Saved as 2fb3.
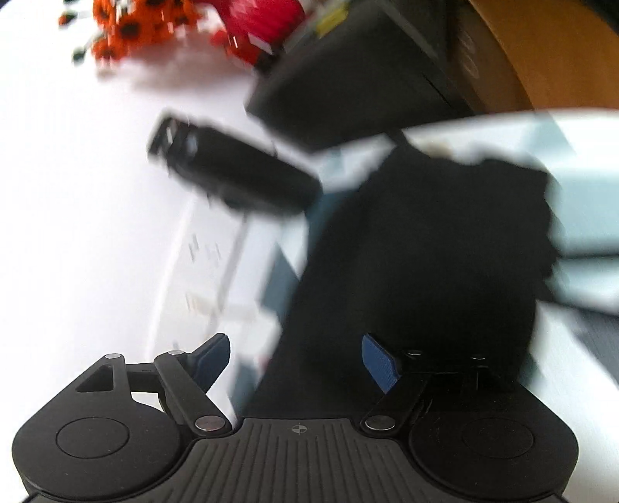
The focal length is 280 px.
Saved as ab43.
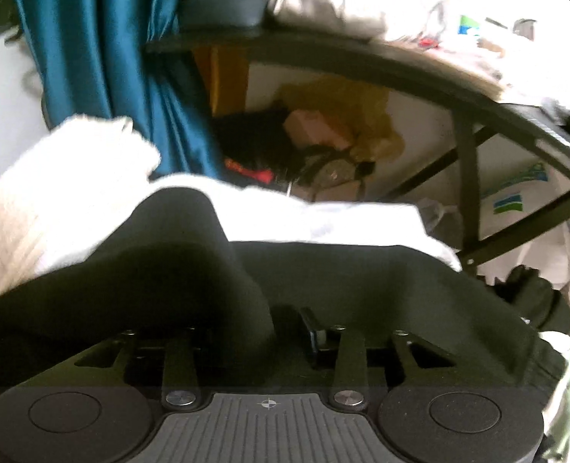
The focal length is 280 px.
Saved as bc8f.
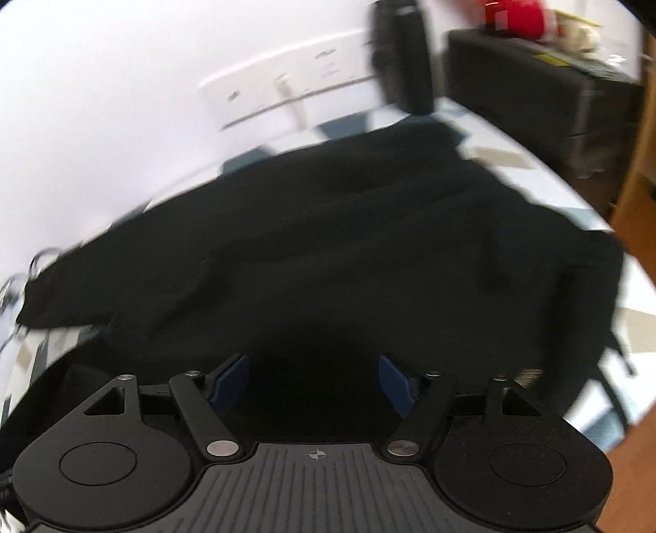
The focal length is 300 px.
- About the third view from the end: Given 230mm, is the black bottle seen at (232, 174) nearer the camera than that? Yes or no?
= no
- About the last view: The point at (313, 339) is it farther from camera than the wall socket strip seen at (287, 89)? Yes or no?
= no
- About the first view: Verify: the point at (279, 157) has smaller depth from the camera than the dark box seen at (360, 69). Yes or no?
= no
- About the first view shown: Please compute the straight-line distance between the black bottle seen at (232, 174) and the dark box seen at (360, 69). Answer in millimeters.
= 207
